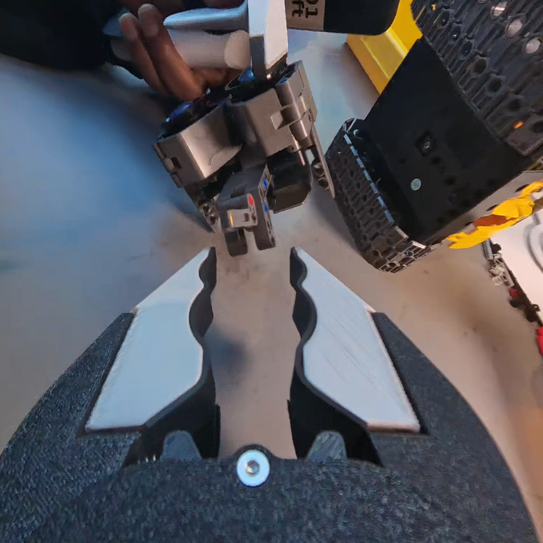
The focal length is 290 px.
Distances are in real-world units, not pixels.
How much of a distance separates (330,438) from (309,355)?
23mm

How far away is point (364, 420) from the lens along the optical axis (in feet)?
0.21

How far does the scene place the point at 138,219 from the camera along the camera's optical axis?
181 millimetres

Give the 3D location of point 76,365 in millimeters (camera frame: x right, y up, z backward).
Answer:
(-50, -24, -72)

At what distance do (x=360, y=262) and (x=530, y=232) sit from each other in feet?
0.73

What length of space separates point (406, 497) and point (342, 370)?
0.097 ft

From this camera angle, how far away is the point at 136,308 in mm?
93

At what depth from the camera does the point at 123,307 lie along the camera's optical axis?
0.505 ft

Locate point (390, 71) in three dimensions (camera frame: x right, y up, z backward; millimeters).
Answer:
(127, 213, -326)

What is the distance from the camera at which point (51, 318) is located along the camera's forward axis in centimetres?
14.0

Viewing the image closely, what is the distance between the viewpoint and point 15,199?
0.16 meters

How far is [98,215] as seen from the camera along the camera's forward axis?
0.17 m

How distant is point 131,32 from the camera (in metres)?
0.18

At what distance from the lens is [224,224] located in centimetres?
13.0

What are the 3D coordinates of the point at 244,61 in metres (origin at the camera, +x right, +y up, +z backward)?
(-0.018, 0.138, -0.196)

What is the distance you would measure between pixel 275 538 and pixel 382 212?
0.20 meters

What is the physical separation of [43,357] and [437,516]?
0.16 m
